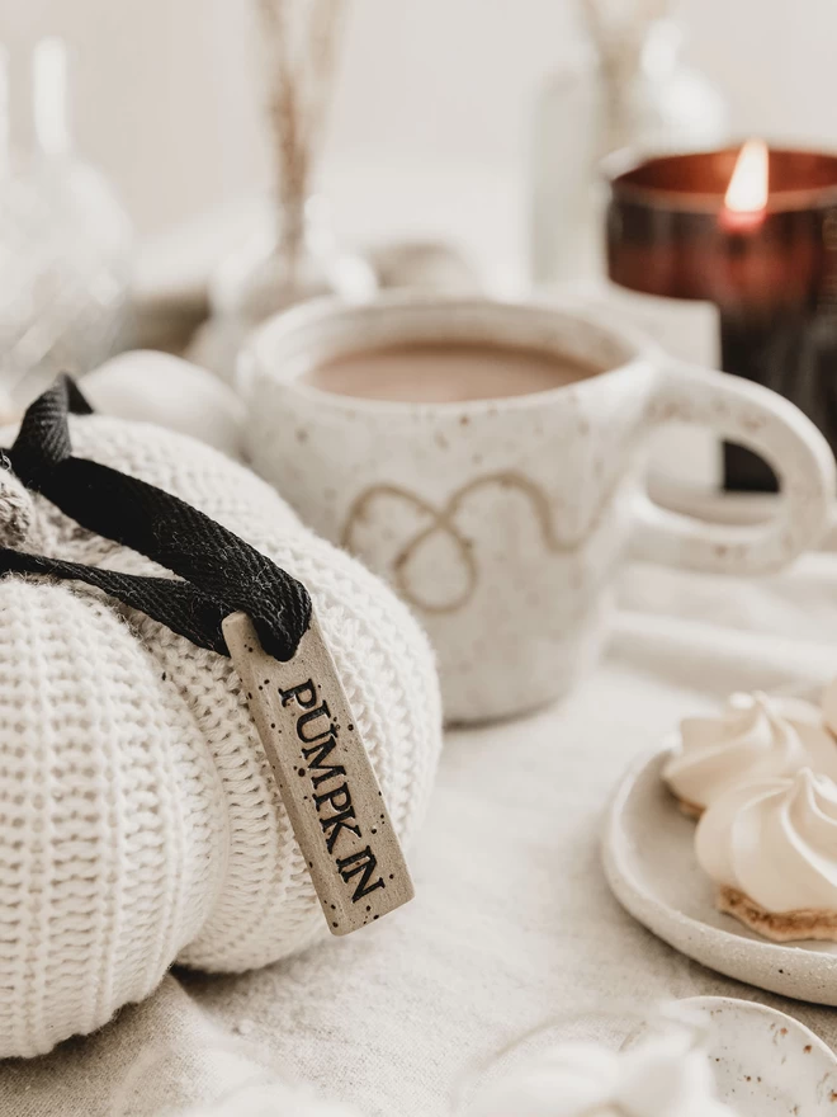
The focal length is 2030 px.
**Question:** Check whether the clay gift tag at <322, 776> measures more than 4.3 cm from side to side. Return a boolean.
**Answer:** False

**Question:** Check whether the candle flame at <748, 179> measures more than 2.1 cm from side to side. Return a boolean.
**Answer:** False

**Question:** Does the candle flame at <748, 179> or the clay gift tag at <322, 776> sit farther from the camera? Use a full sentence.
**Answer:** Of the candle flame at <748, 179> and the clay gift tag at <322, 776>, the one sitting further away is the candle flame.

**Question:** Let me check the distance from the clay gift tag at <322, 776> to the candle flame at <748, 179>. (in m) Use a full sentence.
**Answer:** The Euclidean distance from the clay gift tag at <322, 776> to the candle flame at <748, 179> measures 0.268 m.

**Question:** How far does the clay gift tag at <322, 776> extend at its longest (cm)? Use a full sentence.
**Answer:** Along its longest axis, the clay gift tag at <322, 776> measures 6.5 cm.

